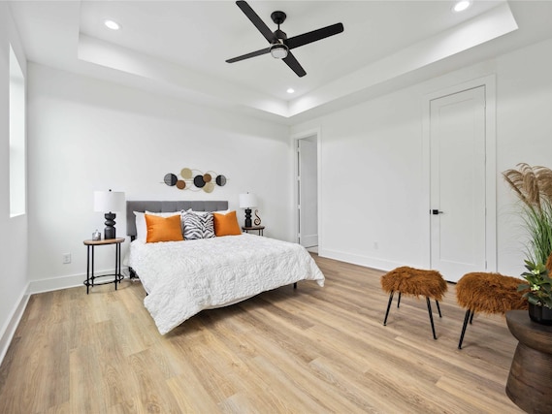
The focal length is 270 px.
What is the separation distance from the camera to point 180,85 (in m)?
3.77

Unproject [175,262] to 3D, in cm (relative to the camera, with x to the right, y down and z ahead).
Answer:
(-87, 48, 236)

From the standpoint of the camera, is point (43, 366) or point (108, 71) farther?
point (108, 71)

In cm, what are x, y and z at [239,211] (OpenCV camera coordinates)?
(-67, 9, 499)

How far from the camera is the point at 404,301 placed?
2807mm

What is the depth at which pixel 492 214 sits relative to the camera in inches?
116

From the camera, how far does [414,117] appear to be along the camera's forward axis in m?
3.65

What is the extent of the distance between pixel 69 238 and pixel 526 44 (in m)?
5.60

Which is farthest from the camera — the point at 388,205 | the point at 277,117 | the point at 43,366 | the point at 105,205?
the point at 277,117

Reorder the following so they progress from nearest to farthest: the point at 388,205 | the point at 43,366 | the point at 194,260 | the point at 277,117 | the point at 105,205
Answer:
1. the point at 43,366
2. the point at 194,260
3. the point at 105,205
4. the point at 388,205
5. the point at 277,117

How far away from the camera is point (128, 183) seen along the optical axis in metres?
3.81

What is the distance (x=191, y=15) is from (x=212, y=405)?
10.8 feet

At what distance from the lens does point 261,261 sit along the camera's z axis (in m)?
2.67

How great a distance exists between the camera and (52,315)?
255cm

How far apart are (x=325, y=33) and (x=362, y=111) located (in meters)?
2.18

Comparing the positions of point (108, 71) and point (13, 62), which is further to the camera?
point (108, 71)

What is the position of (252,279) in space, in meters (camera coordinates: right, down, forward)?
(-0.22, 0.70, 2.57)

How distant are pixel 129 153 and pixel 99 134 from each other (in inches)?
15.9

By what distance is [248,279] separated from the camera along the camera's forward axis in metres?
2.55

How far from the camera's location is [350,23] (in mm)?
2815

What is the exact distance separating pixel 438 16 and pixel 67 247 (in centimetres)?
492

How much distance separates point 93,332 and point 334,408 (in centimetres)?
197

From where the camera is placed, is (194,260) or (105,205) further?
(105,205)
